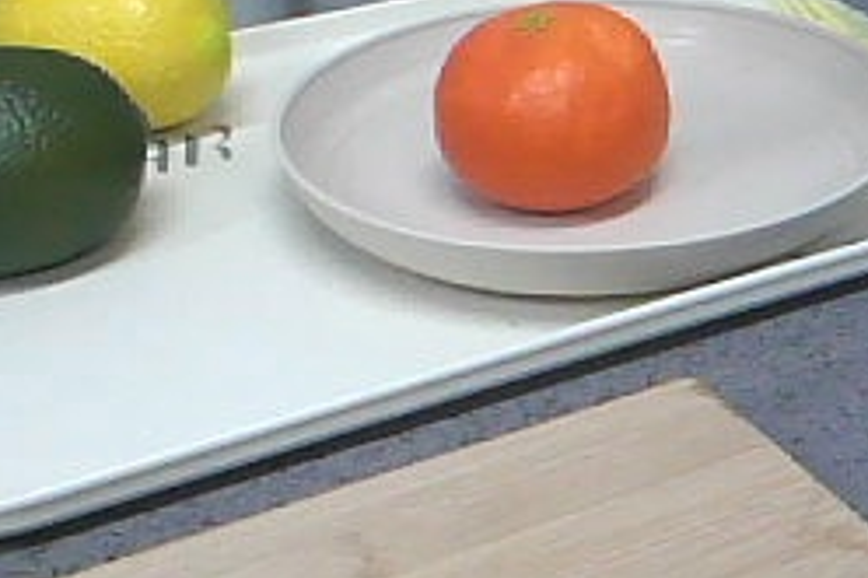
From where the picture was taken, the orange at pixel (551, 106) is about 48.2 cm away.
The breadth of the orange at pixel (551, 106) is about 6.8 cm.
